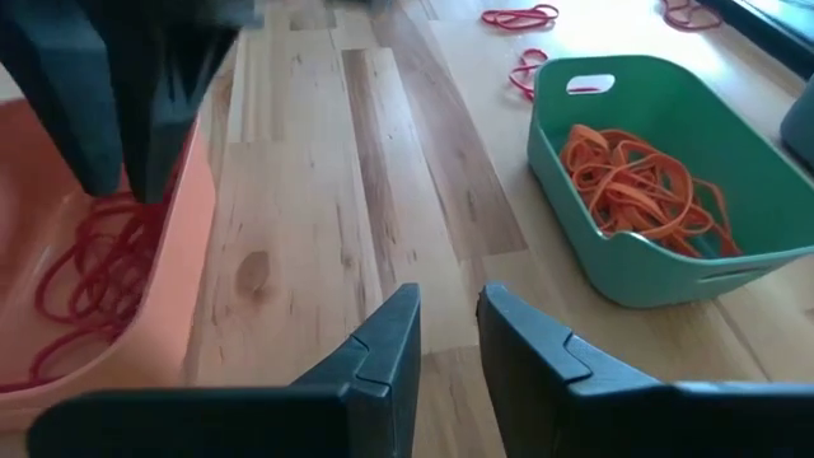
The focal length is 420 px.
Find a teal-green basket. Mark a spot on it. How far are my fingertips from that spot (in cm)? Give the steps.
Where the fingertips would meet: pixel (455, 300), depth ≈ 10.9 cm
Teal-green basket: pixel (751, 191), depth ≈ 22.0 cm
Forward = object depth − fingertip depth = 22.0 − 10.9 = 11.1 cm
Right of the fingertips ≈ 16.9 cm
Down from the fingertips ≈ -3.9 cm
Straight-line distance = √(forward² + right² + down²) = √(11.1² + 16.9² + (-3.9)²) = 20.6 cm
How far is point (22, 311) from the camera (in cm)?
19.3
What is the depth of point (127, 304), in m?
0.20
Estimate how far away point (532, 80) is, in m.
0.34
